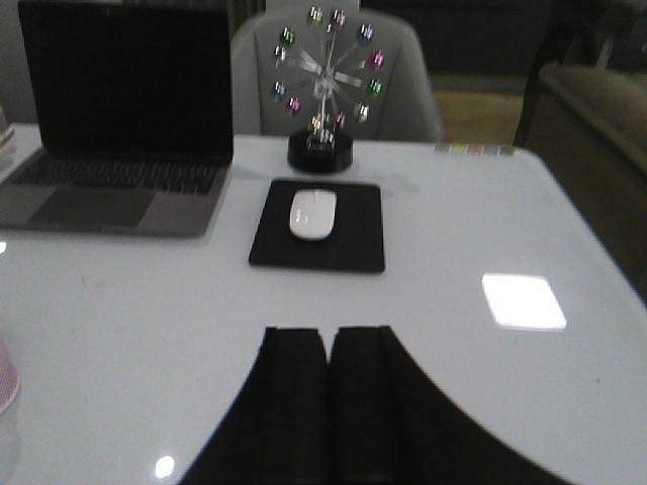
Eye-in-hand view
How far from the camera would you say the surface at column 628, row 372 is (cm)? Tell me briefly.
Looks like 47.8 centimetres.
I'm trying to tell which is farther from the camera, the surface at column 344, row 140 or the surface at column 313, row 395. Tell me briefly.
Probably the surface at column 344, row 140.
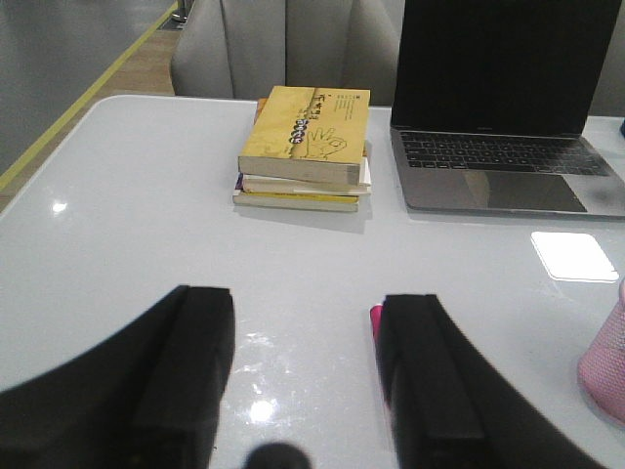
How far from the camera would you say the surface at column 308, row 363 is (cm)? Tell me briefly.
Looks like 41.3 centimetres.
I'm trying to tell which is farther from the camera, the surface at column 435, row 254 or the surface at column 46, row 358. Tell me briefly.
Probably the surface at column 435, row 254.
